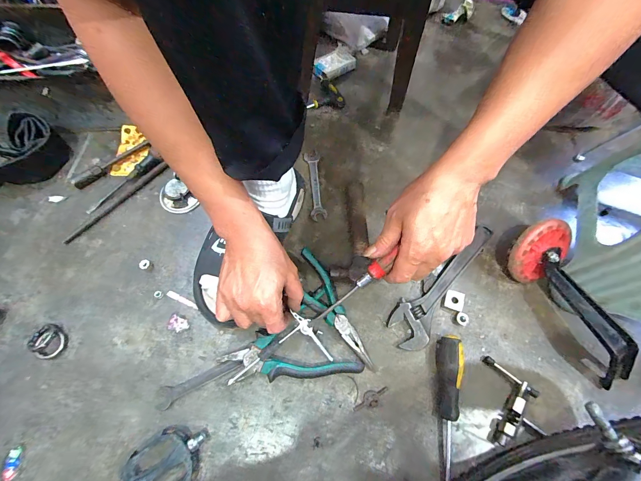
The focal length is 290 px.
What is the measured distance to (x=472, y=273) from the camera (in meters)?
0.46

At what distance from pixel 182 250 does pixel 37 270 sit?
0.682 ft

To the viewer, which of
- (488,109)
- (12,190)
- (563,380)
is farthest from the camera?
(12,190)

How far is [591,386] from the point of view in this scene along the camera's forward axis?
406mm

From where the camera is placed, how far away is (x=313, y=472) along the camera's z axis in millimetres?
349

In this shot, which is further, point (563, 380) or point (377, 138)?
point (377, 138)

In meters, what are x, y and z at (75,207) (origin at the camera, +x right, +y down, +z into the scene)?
(-0.408, -0.054, 0.482)

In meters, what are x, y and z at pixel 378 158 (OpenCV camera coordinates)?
(0.111, -0.158, 0.558)

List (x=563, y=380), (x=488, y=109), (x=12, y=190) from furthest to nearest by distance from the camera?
1. (x=12, y=190)
2. (x=563, y=380)
3. (x=488, y=109)

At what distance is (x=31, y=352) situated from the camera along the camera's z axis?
383 mm

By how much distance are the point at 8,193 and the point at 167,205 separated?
0.27m

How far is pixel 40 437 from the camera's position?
35.0cm

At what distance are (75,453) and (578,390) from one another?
0.66 meters

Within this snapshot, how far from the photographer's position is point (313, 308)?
0.40m

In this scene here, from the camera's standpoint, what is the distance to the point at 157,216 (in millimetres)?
484

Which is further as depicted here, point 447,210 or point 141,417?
point 141,417

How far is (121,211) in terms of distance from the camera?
0.49 metres

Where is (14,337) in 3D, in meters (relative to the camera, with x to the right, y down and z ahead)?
(-0.417, 0.132, 0.395)

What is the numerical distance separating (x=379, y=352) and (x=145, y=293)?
1.162 ft

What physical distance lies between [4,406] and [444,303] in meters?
0.60

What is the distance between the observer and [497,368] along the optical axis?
406 mm

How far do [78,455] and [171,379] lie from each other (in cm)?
12.1

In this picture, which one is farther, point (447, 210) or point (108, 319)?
point (108, 319)
